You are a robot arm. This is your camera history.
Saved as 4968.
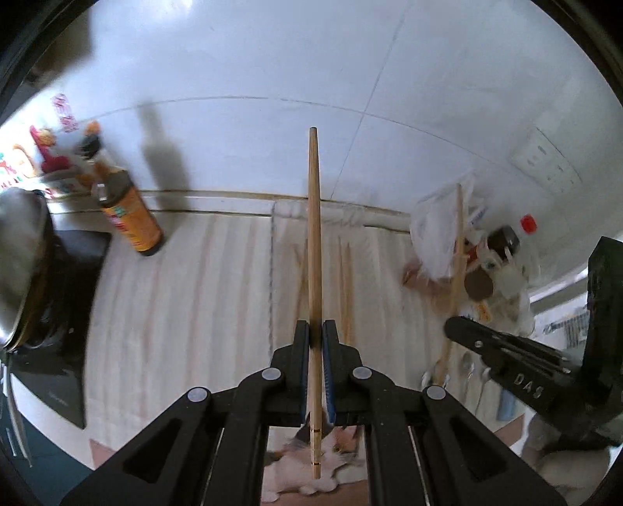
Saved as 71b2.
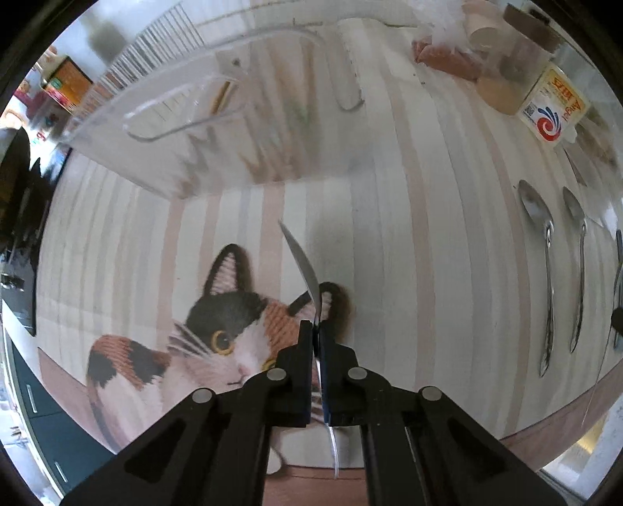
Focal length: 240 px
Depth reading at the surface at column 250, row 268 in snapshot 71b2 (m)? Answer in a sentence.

The depth at the surface at column 250, row 268 in snapshot 71b2 is 0.134 m.

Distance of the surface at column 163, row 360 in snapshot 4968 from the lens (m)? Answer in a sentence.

The surface at column 163, row 360 in snapshot 4968 lies at roughly 0.287 m from the camera.

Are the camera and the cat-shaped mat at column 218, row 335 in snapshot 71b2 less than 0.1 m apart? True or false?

False

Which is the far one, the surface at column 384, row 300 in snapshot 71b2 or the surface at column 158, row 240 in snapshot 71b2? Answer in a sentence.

Of the surface at column 384, row 300 in snapshot 71b2 and the surface at column 158, row 240 in snapshot 71b2, the one with the larger depth is the surface at column 158, row 240 in snapshot 71b2.

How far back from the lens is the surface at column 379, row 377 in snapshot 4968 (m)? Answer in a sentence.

The camera's distance to the surface at column 379, row 377 in snapshot 4968 comes out to 0.076 m.

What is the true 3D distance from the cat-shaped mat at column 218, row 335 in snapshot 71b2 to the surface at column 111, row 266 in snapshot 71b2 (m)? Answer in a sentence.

Going straight from the cat-shaped mat at column 218, row 335 in snapshot 71b2 to the surface at column 111, row 266 in snapshot 71b2 covers 0.127 m.

